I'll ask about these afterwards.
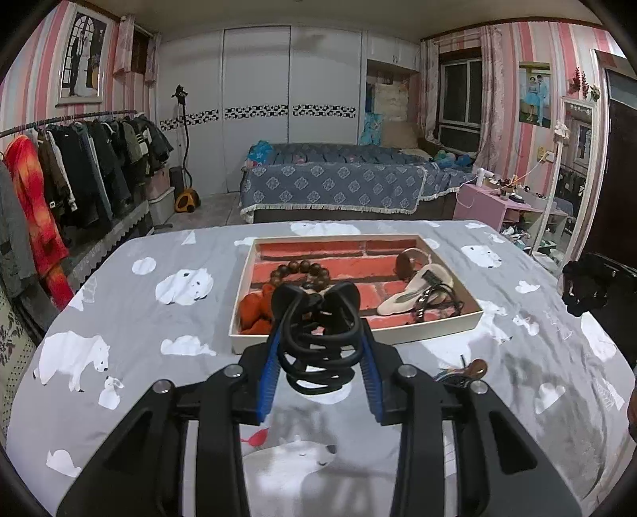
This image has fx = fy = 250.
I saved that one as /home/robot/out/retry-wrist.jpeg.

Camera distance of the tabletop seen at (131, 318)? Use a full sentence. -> Looking through the camera, the tabletop seen at (131, 318) is about 0.29 meters away.
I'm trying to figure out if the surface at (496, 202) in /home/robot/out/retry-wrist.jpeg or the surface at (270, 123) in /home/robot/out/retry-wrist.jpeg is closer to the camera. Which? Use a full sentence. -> The nearer to the camera, of the surface at (496, 202) in /home/robot/out/retry-wrist.jpeg and the surface at (270, 123) in /home/robot/out/retry-wrist.jpeg, is the surface at (496, 202) in /home/robot/out/retry-wrist.jpeg.
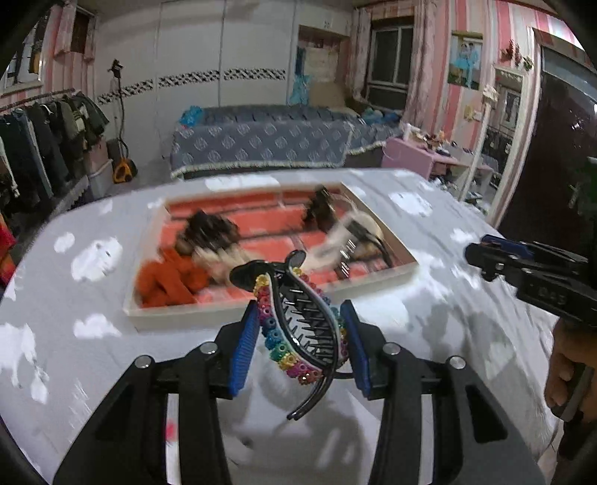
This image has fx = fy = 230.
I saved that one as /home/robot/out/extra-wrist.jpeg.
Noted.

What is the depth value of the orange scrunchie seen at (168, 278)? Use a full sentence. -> Seen from the camera, the orange scrunchie seen at (168, 278) lies at a depth of 0.19 meters.
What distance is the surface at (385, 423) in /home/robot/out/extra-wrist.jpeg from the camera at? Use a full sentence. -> Relative to the camera, the surface at (385, 423) in /home/robot/out/extra-wrist.jpeg sits at a depth of 0.05 meters.
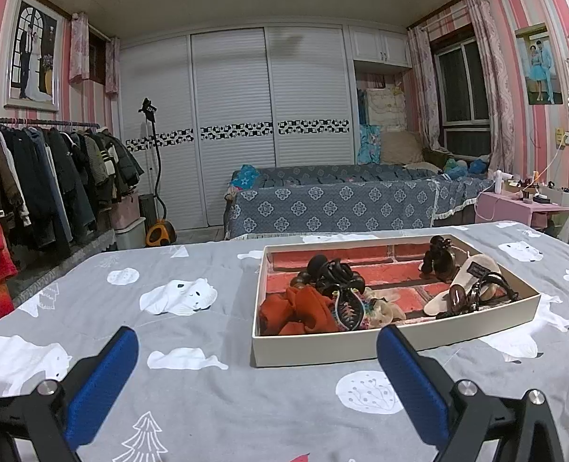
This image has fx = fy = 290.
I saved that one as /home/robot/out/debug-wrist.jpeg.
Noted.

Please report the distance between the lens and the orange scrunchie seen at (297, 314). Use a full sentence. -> Relative to the camera, the orange scrunchie seen at (297, 314) sits at a depth of 0.25 meters.
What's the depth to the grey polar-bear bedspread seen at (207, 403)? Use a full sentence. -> From the lens, the grey polar-bear bedspread seen at (207, 403) is about 0.19 meters away.
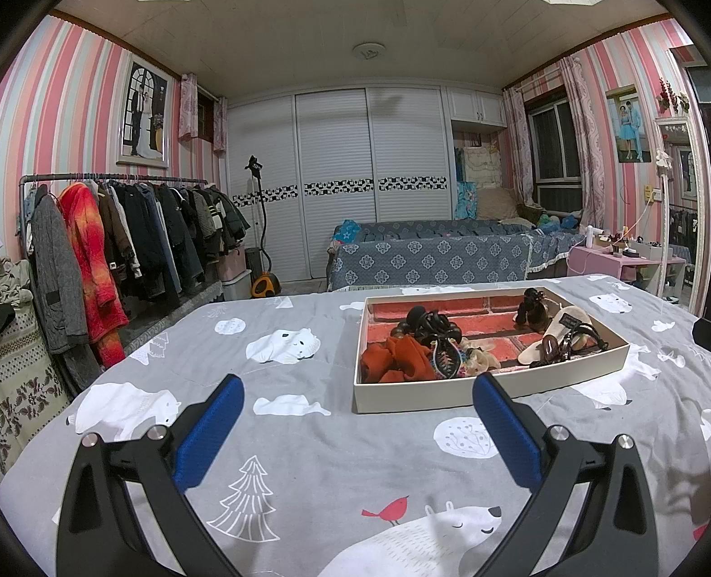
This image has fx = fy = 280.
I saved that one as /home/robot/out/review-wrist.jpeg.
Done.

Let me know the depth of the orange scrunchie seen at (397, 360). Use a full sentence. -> The camera is separated from the orange scrunchie seen at (397, 360) by 0.25 meters.
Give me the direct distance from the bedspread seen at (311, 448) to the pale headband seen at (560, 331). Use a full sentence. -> The distance from the bedspread seen at (311, 448) to the pale headband seen at (560, 331) is 0.32 meters.
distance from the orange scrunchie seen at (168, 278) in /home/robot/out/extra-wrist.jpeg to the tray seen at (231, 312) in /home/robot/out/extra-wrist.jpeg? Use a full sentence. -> The 3D distance between the orange scrunchie seen at (168, 278) in /home/robot/out/extra-wrist.jpeg and the tray seen at (231, 312) in /home/robot/out/extra-wrist.jpeg comes to 0.07 meters.
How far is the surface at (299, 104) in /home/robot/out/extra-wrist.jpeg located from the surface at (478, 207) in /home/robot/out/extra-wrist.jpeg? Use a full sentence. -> The estimated distance from the surface at (478, 207) in /home/robot/out/extra-wrist.jpeg to the surface at (299, 104) in /home/robot/out/extra-wrist.jpeg is 2.86 meters.
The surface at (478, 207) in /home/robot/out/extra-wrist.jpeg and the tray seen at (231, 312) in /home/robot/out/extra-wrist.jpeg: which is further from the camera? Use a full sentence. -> Comparing how far the surface at (478, 207) in /home/robot/out/extra-wrist.jpeg and the tray seen at (231, 312) in /home/robot/out/extra-wrist.jpeg are from the camera, the farther is the surface at (478, 207) in /home/robot/out/extra-wrist.jpeg.
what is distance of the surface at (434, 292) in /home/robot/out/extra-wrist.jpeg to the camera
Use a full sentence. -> From the lens, the surface at (434, 292) in /home/robot/out/extra-wrist.jpeg is about 0.25 meters away.
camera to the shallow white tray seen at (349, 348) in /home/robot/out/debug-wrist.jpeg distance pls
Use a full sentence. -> By my estimate, the shallow white tray seen at (349, 348) in /home/robot/out/debug-wrist.jpeg is 0.23 meters from the camera.
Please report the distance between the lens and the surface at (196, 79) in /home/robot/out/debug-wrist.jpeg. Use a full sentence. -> The range from the camera to the surface at (196, 79) in /home/robot/out/debug-wrist.jpeg is 3.08 meters.
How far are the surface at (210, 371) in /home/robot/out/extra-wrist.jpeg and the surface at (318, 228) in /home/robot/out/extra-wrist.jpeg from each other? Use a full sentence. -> The 3D distance between the surface at (210, 371) in /home/robot/out/extra-wrist.jpeg and the surface at (318, 228) in /home/robot/out/extra-wrist.jpeg comes to 0.30 meters.
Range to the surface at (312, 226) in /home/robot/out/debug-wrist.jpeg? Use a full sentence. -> The camera sees the surface at (312, 226) in /home/robot/out/debug-wrist.jpeg at a depth of 1.61 meters.
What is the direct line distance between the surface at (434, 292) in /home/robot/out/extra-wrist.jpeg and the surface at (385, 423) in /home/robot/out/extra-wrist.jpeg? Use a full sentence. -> The surface at (385, 423) in /home/robot/out/extra-wrist.jpeg lies at a distance from the surface at (434, 292) in /home/robot/out/extra-wrist.jpeg of about 0.26 meters.
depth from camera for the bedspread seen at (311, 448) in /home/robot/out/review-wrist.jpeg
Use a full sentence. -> By my estimate, the bedspread seen at (311, 448) in /home/robot/out/review-wrist.jpeg is 0.20 meters from the camera.
